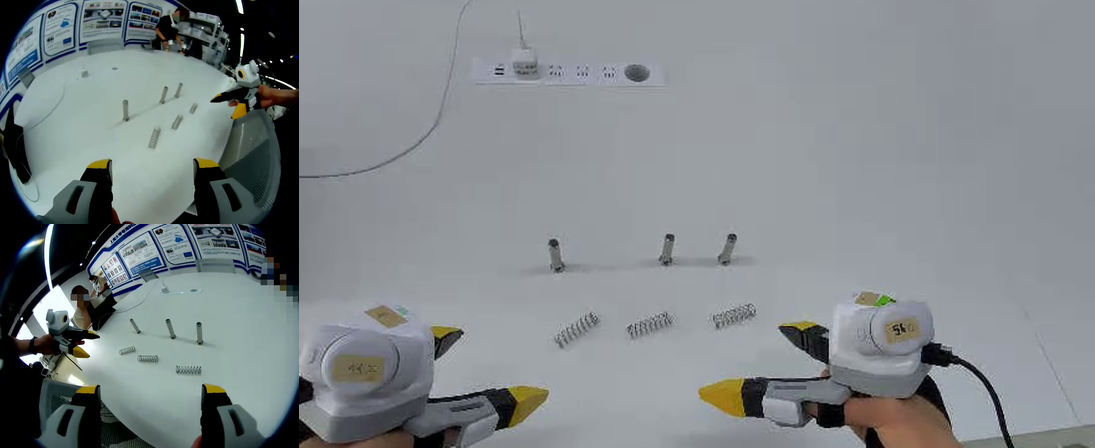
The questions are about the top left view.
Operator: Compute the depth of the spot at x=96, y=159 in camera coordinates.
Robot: About 0.160 meters
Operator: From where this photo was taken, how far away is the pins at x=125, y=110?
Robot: About 0.215 meters
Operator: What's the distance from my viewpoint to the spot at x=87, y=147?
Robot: About 0.172 meters
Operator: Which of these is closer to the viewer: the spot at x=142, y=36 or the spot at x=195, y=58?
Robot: The spot at x=195, y=58
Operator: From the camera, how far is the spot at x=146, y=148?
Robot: About 0.199 meters
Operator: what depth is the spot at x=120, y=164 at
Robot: About 0.165 meters
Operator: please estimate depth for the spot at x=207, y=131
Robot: About 0.259 meters
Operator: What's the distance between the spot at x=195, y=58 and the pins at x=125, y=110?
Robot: About 1.723 meters
